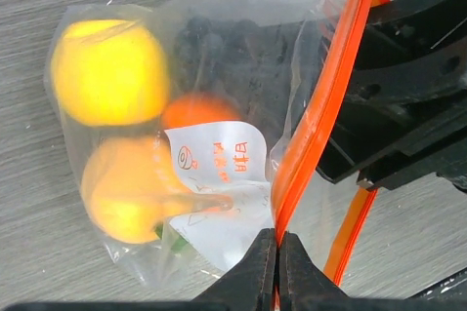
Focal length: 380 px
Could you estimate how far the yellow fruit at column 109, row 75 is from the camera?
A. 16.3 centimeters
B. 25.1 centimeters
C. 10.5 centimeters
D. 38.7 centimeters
B
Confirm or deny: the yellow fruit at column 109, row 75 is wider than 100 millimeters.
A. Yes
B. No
B
